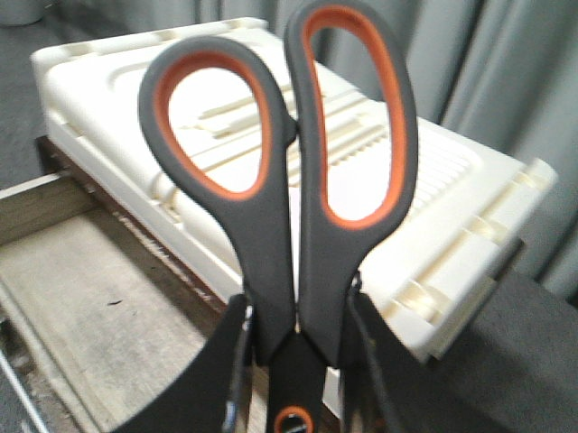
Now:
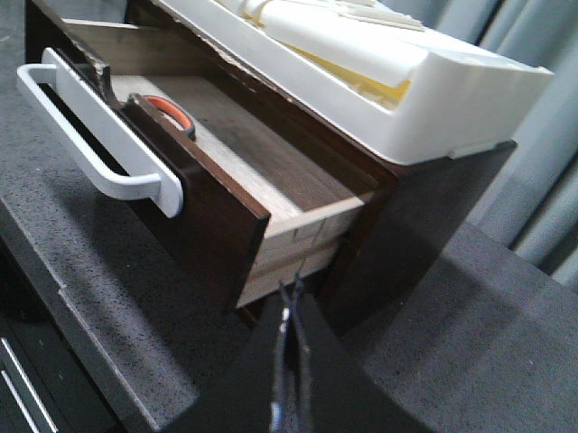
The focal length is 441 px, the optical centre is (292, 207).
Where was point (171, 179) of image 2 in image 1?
out of view
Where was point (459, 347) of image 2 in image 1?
out of view
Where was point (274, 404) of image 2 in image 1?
on the gripper
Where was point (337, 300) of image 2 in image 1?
out of view
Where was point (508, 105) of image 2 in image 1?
[507, 247]
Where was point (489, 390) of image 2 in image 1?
out of view
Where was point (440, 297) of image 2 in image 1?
[457, 381]
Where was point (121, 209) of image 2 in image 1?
hidden
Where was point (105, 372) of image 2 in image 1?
out of view
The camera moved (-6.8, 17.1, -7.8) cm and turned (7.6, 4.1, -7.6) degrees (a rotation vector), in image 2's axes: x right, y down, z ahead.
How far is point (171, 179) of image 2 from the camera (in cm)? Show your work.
Same point in image 1: out of view, so can't triangulate
Estimated depth ~ 25.8 cm
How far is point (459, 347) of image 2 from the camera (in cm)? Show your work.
Same point in image 1: out of view, so can't triangulate
Estimated depth ~ 49.5 cm
